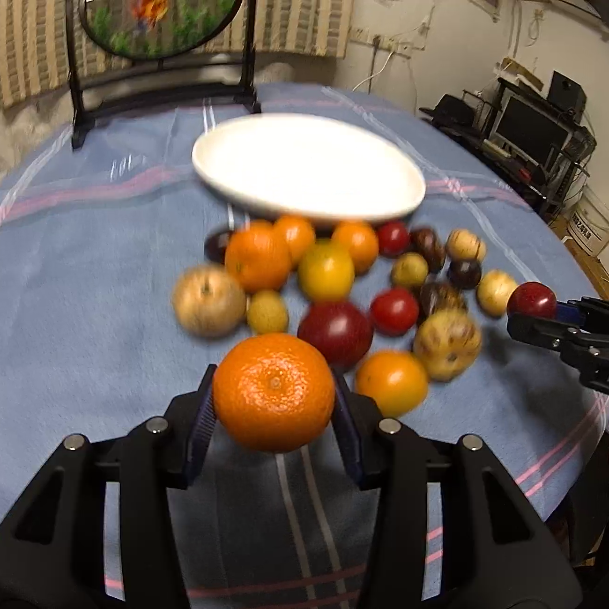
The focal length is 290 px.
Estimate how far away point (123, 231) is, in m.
0.227
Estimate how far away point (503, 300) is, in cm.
17.8
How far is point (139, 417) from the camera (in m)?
0.136
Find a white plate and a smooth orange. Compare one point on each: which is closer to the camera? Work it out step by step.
White plate: at (325, 170), depth ~ 30.9 cm
Smooth orange: at (273, 388), depth ~ 9.0 cm
Depths: 9.0 < 30.9
Closer: smooth orange
